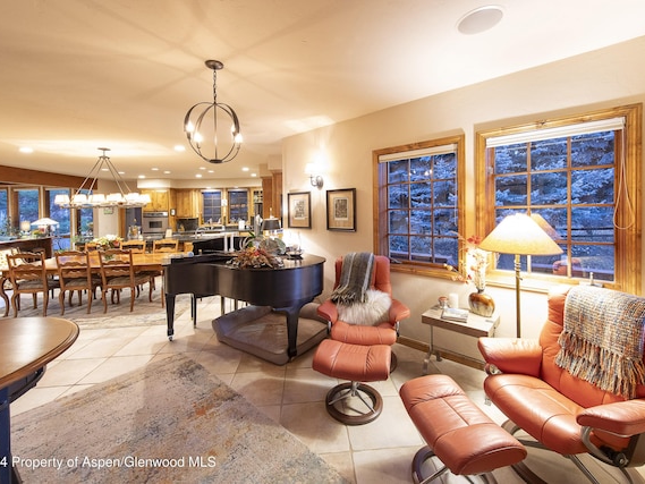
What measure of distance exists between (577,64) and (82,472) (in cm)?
424

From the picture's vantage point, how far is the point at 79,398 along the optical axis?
7.50 feet

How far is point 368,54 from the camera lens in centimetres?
208

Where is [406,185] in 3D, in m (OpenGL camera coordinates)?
(0.96, 0.65, -3.19)

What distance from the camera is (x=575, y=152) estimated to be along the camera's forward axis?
7.21 feet

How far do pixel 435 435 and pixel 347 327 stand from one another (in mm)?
1211

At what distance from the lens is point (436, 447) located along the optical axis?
4.22 feet

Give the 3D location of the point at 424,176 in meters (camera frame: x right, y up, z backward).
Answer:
(1.12, 0.72, -3.04)

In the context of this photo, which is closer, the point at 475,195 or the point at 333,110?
the point at 475,195

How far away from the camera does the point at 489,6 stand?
1.57 m

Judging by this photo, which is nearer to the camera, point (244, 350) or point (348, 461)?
point (348, 461)

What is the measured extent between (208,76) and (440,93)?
2167 millimetres

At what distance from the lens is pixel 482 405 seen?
211cm

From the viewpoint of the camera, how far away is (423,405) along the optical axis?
1.52 m

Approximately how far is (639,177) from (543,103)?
854mm

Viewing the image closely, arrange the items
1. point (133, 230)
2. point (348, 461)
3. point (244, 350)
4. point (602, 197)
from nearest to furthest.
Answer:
point (348, 461), point (602, 197), point (244, 350), point (133, 230)

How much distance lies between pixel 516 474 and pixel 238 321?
2954mm

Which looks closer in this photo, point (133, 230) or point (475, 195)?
point (475, 195)

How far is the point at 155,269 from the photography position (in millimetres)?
4505

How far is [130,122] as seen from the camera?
11.8ft

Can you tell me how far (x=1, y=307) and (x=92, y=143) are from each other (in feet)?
10.00

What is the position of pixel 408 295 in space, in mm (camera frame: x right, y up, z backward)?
(969, -597, -3120)

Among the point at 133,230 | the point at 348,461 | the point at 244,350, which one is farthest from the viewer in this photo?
the point at 133,230
